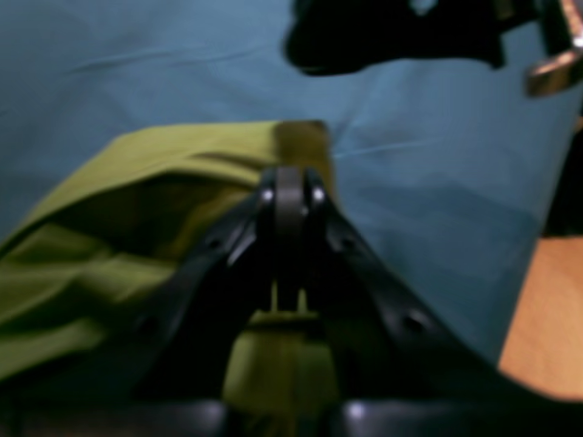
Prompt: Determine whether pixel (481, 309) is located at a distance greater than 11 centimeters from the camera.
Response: yes

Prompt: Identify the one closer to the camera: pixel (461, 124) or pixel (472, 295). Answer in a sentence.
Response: In the depth comparison of pixel (461, 124) and pixel (472, 295), the closer one is pixel (472, 295).

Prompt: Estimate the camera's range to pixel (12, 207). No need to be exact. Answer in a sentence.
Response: The distance between the camera and pixel (12, 207) comes out to 23 centimeters.

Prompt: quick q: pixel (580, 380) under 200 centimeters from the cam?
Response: yes

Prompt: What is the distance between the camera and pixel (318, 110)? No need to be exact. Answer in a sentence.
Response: From where the picture was taken, pixel (318, 110) is about 27 centimeters away.

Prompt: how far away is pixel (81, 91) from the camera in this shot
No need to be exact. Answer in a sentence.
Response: The estimated depth of pixel (81, 91) from the camera is 27 centimeters.

